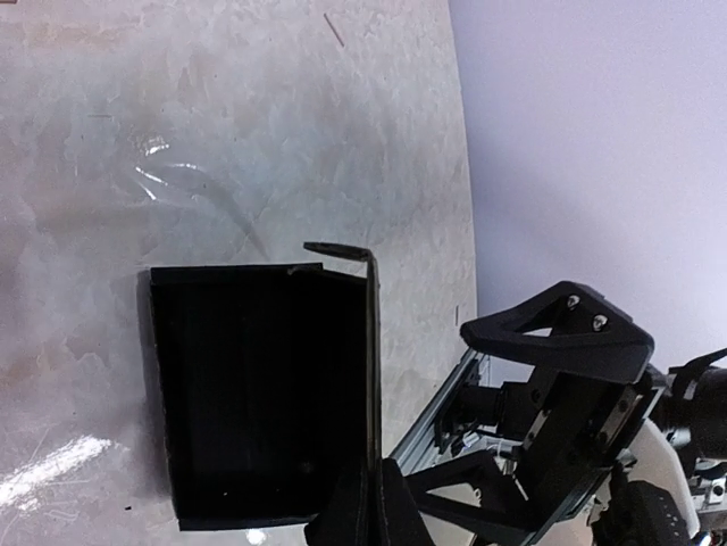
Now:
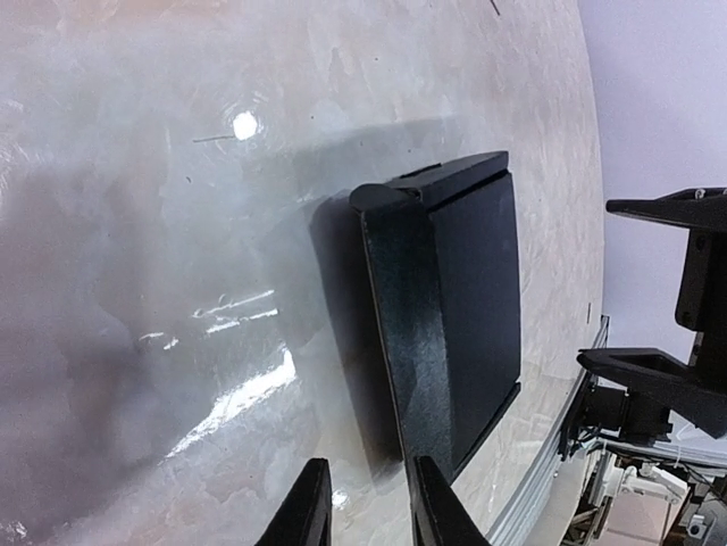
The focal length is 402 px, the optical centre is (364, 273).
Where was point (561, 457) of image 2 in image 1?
[439, 450]
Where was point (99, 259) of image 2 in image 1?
[27, 173]
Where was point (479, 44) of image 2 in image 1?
[317, 69]
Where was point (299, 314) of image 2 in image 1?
[141, 233]
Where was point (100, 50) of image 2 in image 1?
[44, 59]
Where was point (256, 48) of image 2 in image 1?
[131, 65]
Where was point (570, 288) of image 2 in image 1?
[426, 285]
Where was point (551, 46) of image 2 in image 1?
[407, 74]
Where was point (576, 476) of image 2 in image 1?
hidden
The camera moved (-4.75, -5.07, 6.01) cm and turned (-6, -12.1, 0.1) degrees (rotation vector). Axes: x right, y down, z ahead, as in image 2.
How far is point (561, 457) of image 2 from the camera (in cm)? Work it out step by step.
Match in image 1: (439, 450)
Lens distortion: too large to triangulate
Estimated depth: about 46.3 cm
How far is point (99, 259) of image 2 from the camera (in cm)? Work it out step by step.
Match in image 1: (27, 173)
Lens distortion: too large to triangulate
Estimated depth: about 8.0 cm
